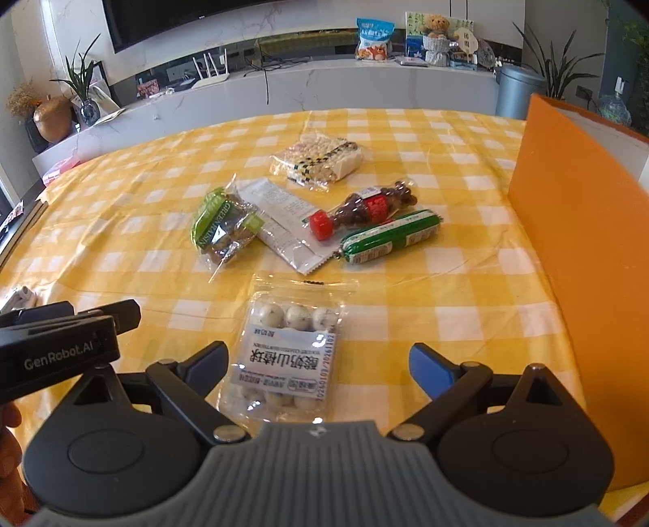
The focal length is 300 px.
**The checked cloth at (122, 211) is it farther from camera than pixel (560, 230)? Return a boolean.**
True

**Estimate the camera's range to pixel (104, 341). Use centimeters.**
Approx. 12 centimeters

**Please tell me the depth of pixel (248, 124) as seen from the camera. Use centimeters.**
Approx. 46 centimeters

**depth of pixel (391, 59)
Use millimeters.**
Approx. 1256 millimeters

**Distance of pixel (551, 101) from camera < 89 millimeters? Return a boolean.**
False

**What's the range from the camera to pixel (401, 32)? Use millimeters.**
Approx. 1189 millimeters

